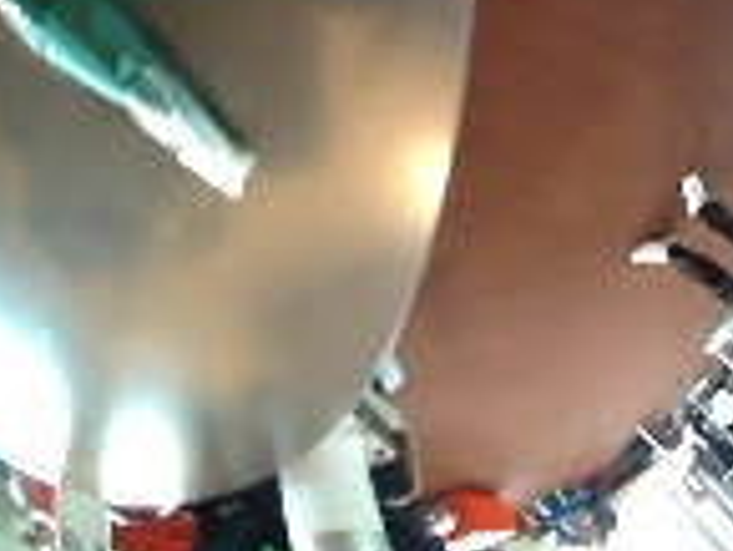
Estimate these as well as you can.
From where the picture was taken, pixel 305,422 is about 11 in away.
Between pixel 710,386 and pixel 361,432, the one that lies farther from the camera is pixel 710,386.
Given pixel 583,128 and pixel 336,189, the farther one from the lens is pixel 583,128.
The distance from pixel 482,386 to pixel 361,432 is 63 in.
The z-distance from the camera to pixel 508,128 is 38 in.
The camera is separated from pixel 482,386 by 75 in.
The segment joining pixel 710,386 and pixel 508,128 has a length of 191 in.
